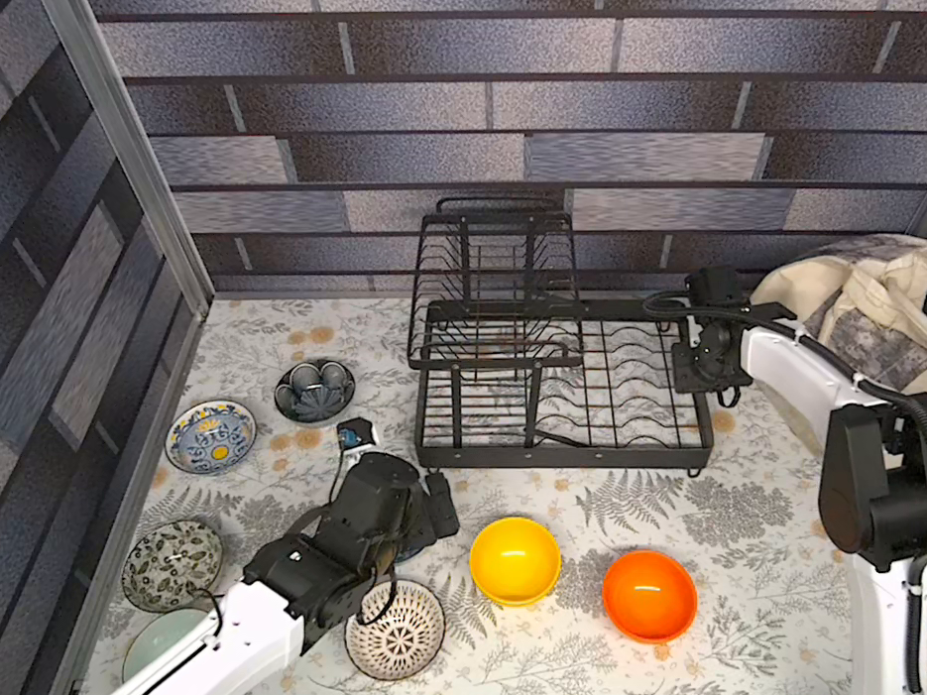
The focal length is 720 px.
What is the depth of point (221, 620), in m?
0.526
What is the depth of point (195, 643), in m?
0.506
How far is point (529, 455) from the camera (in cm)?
96.6
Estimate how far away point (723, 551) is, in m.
0.943
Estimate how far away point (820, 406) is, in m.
0.652
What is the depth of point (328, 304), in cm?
122.8
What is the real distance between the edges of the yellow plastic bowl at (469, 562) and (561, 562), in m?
0.115
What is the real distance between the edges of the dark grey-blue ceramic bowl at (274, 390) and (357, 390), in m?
0.123
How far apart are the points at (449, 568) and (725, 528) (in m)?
0.371
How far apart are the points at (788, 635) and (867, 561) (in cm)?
31.1
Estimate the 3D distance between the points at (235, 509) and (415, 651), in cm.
32.8
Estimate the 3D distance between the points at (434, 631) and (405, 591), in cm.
5.7
